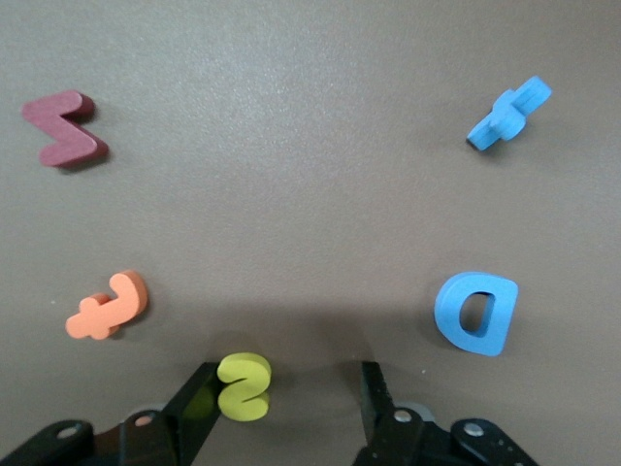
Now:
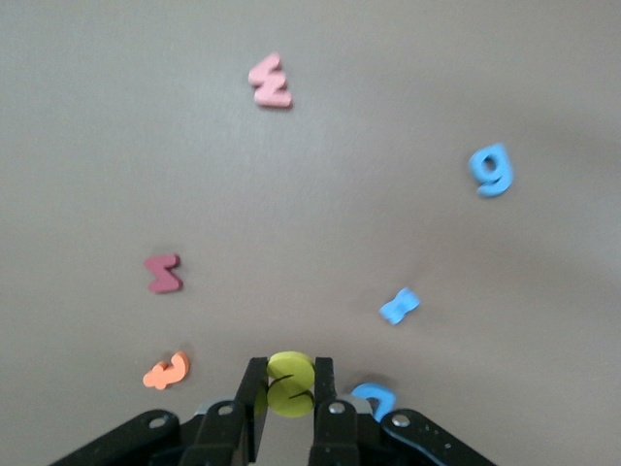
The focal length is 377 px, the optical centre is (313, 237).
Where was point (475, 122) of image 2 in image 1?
out of view
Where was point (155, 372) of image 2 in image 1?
[86, 311]
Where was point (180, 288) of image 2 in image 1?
[105, 155]
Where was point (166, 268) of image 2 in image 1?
[68, 118]
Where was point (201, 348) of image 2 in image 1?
[162, 257]
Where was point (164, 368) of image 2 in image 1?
[101, 302]
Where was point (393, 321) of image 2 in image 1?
[510, 134]
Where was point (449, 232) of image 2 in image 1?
out of view
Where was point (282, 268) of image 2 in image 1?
[283, 88]
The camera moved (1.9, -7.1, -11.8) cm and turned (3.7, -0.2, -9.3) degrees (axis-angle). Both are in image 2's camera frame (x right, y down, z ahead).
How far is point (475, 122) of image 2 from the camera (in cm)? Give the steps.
Match in image 1: out of view, so can't triangulate
Depth ≈ 26.7 cm
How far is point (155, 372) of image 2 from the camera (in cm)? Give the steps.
Match in image 1: (86, 311)
Lens distortion: small
Corrected for the turn = (86, 311) rotated by (-3.7, 0.2, 9.3) degrees = (74, 298)
Shift in x = 74 - 155 = -81 px
Pixels from centre = 74 - 313 = -239 px
Depth = (focal length · move right - pixels from centre · move ahead) / shift = (377 · 1.9 - (-239) · (-11.8)) / (-81) = (716.3 - 2820.2) / (-81) = -2103.9 / (-81) = 26.0 cm
